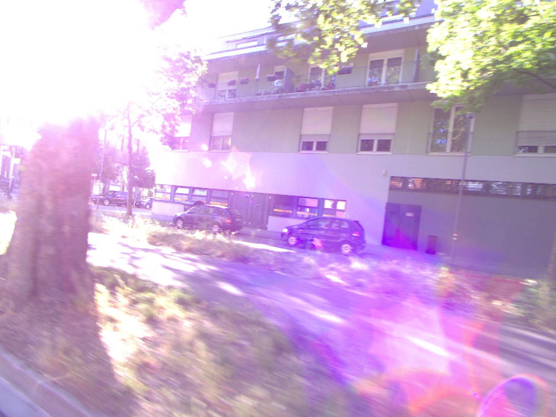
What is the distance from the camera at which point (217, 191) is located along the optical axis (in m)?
25.3

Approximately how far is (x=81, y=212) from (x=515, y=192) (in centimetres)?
2147

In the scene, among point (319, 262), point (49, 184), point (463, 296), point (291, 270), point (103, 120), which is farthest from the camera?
point (319, 262)

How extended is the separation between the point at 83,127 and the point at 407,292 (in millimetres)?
5542

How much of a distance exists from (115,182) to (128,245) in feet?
142

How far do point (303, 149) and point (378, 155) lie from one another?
489cm

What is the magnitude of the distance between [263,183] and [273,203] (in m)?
1.55

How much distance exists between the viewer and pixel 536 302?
5.48 metres

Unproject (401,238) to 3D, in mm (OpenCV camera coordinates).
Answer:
(6662, 1558, 18813)

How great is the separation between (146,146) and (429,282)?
4698 centimetres

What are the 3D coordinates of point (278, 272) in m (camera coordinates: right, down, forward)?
(0.00, 1.28, 7.03)

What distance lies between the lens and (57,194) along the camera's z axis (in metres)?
3.61

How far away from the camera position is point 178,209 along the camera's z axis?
27.1 m

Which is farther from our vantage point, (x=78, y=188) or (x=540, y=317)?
(x=540, y=317)

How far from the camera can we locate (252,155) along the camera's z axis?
23940 mm

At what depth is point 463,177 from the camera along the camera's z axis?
57.8 ft

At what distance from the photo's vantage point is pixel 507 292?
20.5 feet

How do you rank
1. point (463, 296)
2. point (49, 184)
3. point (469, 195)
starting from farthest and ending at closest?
point (469, 195) > point (463, 296) > point (49, 184)

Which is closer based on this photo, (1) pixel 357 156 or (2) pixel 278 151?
(1) pixel 357 156

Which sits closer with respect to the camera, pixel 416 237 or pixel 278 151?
pixel 416 237

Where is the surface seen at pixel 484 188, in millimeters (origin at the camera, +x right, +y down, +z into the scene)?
(10136, -928, 17203)

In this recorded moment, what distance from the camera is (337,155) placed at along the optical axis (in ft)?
68.6

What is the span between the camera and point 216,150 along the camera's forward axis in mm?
25717
